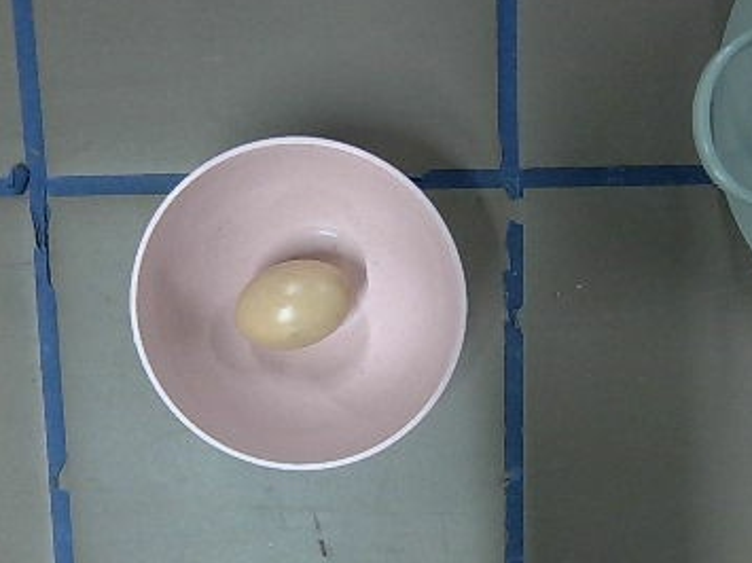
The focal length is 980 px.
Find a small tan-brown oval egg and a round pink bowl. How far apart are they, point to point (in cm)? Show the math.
Small tan-brown oval egg: at (299, 299), depth ~ 46.7 cm
Round pink bowl: at (333, 401), depth ~ 49.7 cm
Gap in the image plane ~ 5.2 cm
Depth gap = 49.7 - 46.7 = 3.0 cm
Total distance = sqrt(gap in the image plane**2 + depth gap**2) = sqrt(5.2**2 + 3.0**2) = 6.0 cm
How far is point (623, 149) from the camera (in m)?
0.49
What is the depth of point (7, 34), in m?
0.48
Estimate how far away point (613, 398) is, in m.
0.51
